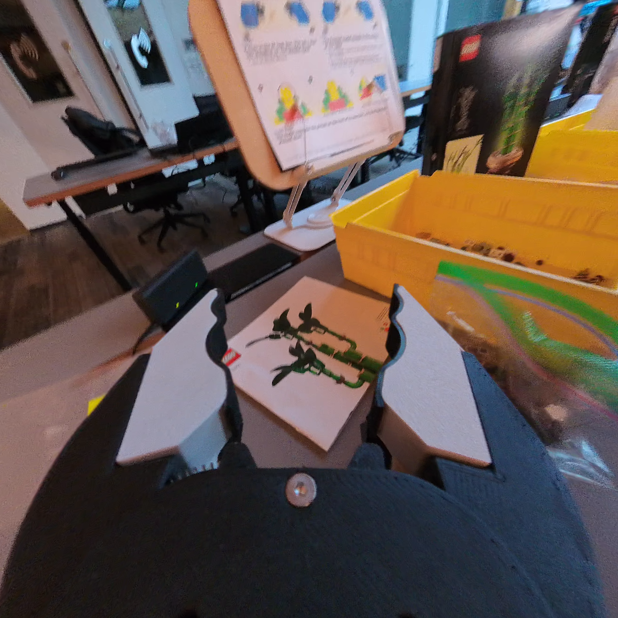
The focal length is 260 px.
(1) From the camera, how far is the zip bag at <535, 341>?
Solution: 127 mm
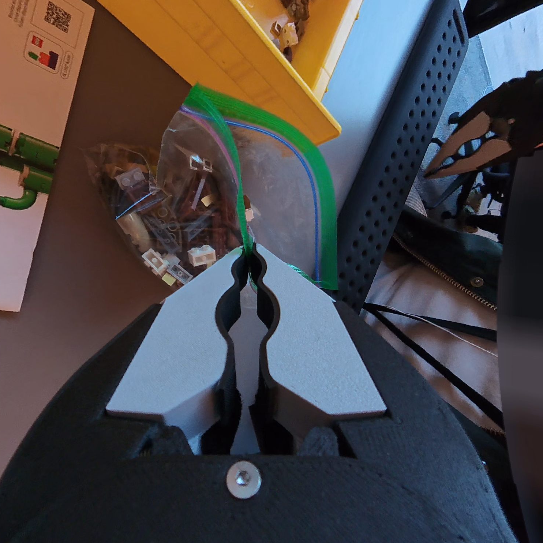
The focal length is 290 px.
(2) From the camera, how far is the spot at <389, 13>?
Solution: 369 mm
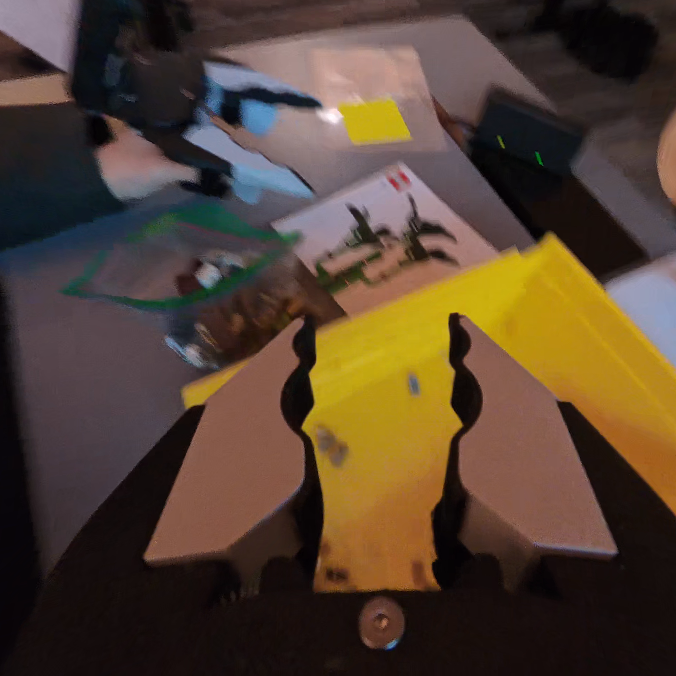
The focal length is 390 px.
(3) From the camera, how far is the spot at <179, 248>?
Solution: 294 mm
